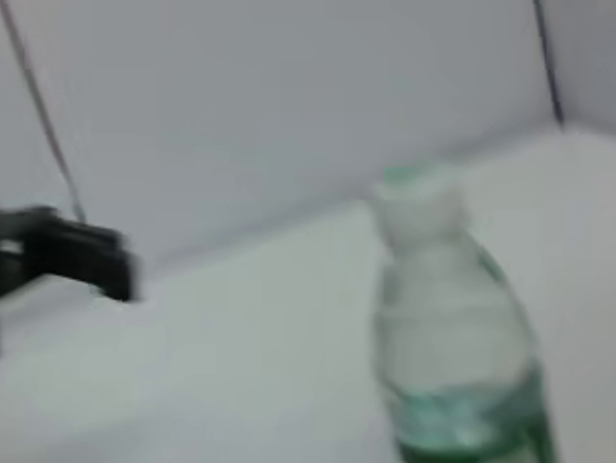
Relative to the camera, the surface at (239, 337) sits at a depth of 79.0cm.
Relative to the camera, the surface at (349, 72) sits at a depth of 97.1cm.
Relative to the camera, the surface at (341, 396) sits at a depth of 67.6cm.
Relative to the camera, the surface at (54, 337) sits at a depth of 87.5cm.
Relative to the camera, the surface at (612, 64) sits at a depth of 95.0cm.
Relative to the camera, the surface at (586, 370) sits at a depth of 63.3cm.
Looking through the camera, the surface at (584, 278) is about 73.8cm away.
